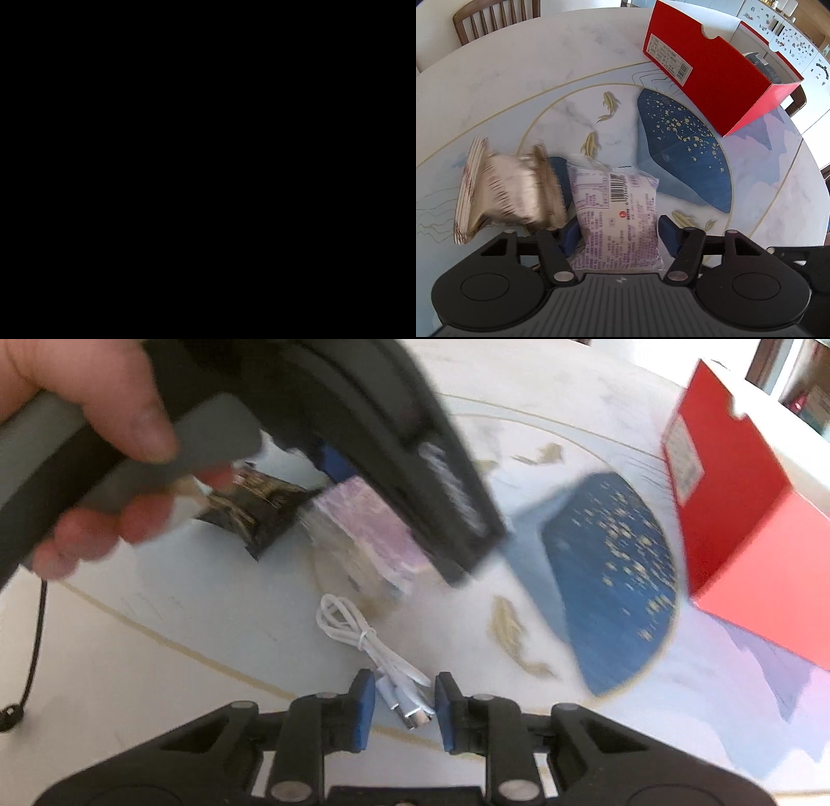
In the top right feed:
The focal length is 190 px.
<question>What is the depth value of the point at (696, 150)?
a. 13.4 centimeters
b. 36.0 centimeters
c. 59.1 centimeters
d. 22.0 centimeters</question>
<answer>d</answer>
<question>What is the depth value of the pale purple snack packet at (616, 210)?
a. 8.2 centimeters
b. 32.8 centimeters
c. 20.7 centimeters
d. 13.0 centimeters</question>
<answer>d</answer>
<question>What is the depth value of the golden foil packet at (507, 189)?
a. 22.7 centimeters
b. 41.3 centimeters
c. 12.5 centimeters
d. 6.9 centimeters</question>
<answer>c</answer>
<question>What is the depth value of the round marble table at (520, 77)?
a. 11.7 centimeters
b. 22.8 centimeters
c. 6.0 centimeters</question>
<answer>b</answer>
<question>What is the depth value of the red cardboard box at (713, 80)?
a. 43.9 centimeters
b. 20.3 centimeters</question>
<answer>b</answer>
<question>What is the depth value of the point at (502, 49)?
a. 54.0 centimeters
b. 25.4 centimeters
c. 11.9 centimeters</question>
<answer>b</answer>
